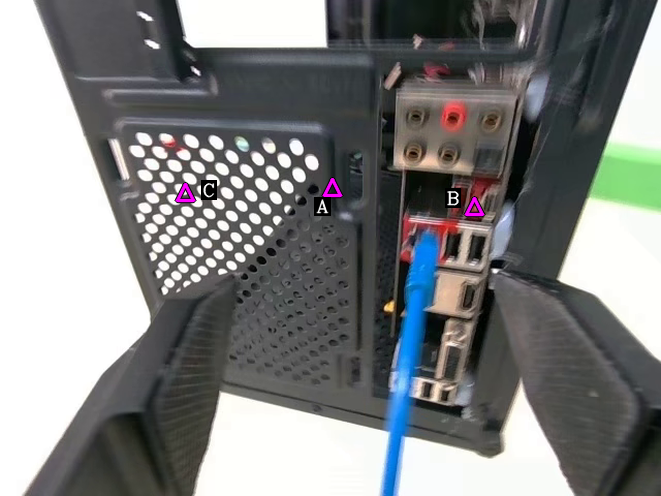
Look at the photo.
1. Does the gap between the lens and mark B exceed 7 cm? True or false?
True.
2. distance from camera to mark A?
15.0 cm.
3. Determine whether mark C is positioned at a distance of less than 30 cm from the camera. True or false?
True.
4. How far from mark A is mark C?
6.2 cm.
